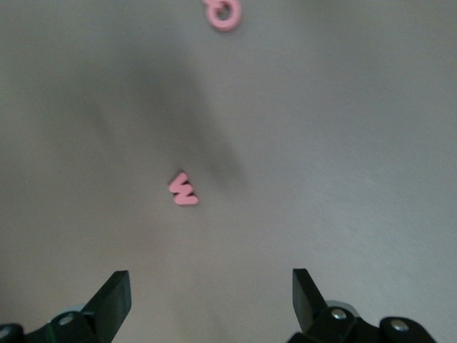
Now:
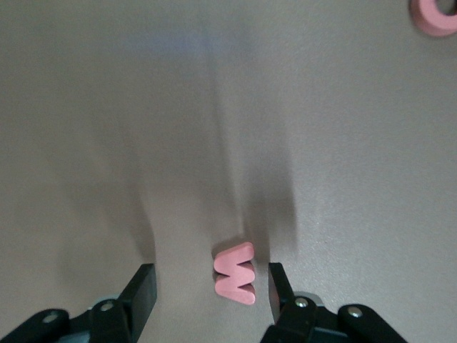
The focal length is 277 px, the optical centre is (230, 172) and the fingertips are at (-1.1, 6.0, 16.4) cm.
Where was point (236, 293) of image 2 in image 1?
[187, 200]
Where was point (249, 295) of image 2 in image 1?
[194, 199]
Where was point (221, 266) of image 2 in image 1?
[174, 189]
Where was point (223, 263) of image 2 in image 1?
[174, 187]
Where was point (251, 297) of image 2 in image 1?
[195, 199]
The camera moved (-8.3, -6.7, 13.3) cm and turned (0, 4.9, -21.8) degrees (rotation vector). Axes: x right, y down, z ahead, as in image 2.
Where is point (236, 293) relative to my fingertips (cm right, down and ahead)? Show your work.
In image 1: (187, 200)
Lens distortion: small
With the camera's turn undone = (187, 200) rotated by (0, -4.9, 21.8) degrees = (155, 178)
Parallax in y = 178 - 293 = -115 px
Pixels from centre = 178 - 172 = 6 px
Depth = (focal length · move down - pixels from centre · move ahead) / parallax = (277 · (-6.7) - 6 · 13.3) / (-115) = (-1855.9 - 79.8) / (-115) = -1935.7 / (-115) = 16.8 cm
Right of the camera = (x - centre x) · depth / focal length = (236 - 230) · 16.8 / 277 = 0.4 cm
Down from the camera = (y - centre y) · depth / focal length = (293 - 172) · 16.8 / 277 = 7.3 cm
From the fingertips = (right, down, depth) - fingertips = (0.4, 7.3, 16.8) - (-1.1, 6.0, 16.4) = (1.5, 1.3, 0.4) cm
Between the fingers? maybe
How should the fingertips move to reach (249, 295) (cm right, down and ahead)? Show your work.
In image 1: (194, 199)
Lens distortion: small
With the camera's turn undone = (194, 199) rotated by (0, -4.9, 21.8) degrees = (163, 179)
Parallax in y = 179 - 295 = -116 px
Pixels from centre = 179 - 172 = 7 px
Depth = (focal length · move down - pixels from centre · move ahead) / parallax = (277 · (-6.7) - 7 · 13.3) / (-116) = (-1855.9 - 93.1) / (-116) = -1949 / (-116) = 16.8 cm
Right of the camera = (x - centre x) · depth / focal length = (249 - 230) · 16.8 / 277 = 1.2 cm
Down from the camera = (y - centre y) · depth / focal length = (295 - 172) · 16.8 / 277 = 7.5 cm
From the fingertips = (right, down, depth) - fingertips = (1.2, 7.5, 16.8) - (-1.1, 6.0, 16.4) = (2.3, 1.5, 0.4) cm
Between the fingers? maybe
